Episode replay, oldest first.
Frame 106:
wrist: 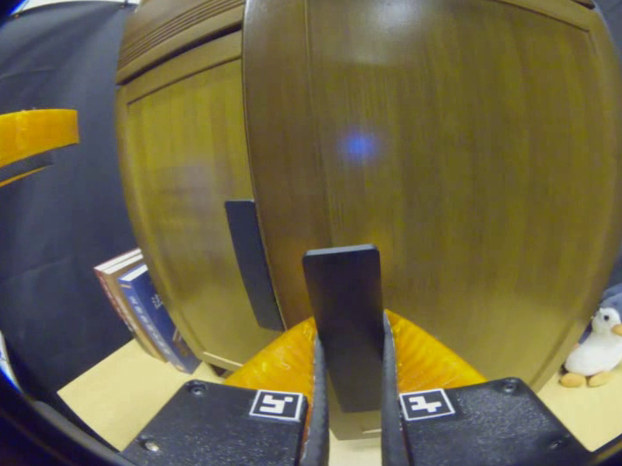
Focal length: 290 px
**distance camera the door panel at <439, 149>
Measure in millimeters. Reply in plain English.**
About 121 millimeters.

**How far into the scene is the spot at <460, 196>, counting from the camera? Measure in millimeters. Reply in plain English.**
Looks like 128 millimeters.

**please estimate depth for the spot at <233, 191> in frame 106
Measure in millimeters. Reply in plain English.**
Close to 254 millimeters.

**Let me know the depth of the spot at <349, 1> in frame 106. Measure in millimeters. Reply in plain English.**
The spot at <349, 1> in frame 106 sits about 98 millimeters away.

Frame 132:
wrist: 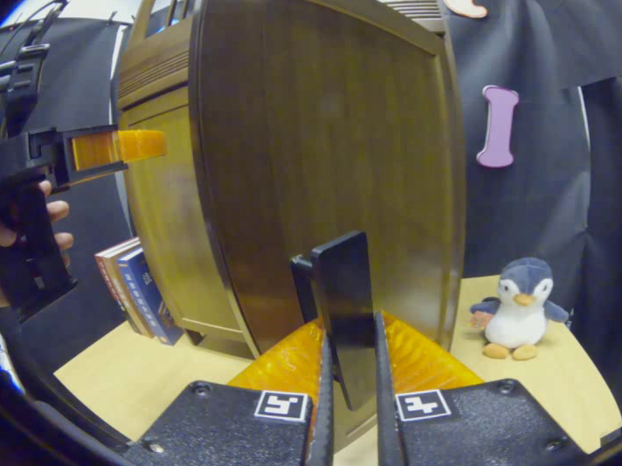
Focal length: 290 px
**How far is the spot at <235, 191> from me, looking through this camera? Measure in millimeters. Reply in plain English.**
131 millimeters, roughly.

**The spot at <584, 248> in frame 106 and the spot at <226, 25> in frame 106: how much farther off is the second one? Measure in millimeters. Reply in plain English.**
It's 66 millimeters deeper.

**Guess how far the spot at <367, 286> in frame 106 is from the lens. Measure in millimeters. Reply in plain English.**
It's about 112 millimeters away.

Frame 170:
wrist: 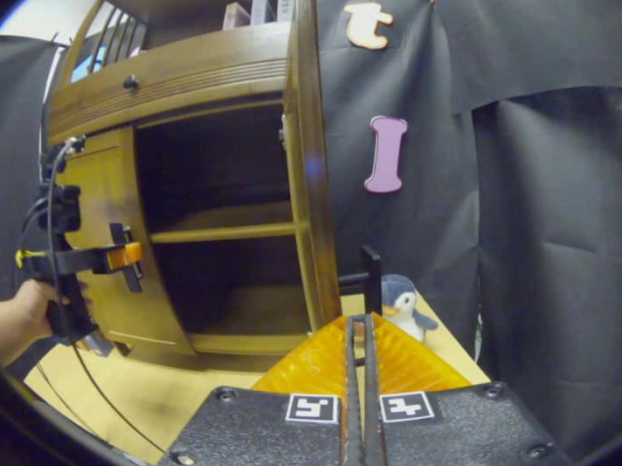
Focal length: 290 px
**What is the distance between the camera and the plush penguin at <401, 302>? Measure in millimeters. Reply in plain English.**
About 491 millimeters.

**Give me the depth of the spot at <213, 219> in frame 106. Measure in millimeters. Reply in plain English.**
279 millimeters, roughly.

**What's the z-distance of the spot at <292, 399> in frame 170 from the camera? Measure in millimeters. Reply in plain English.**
Roughly 72 millimeters from the viewpoint.

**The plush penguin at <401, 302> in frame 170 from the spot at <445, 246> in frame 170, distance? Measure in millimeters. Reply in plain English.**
Around 606 millimeters.

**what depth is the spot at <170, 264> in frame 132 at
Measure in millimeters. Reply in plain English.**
The camera is 484 millimeters from the spot at <170, 264> in frame 132.

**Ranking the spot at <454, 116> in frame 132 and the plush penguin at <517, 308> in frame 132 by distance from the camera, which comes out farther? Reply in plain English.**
Probably the plush penguin at <517, 308> in frame 132.

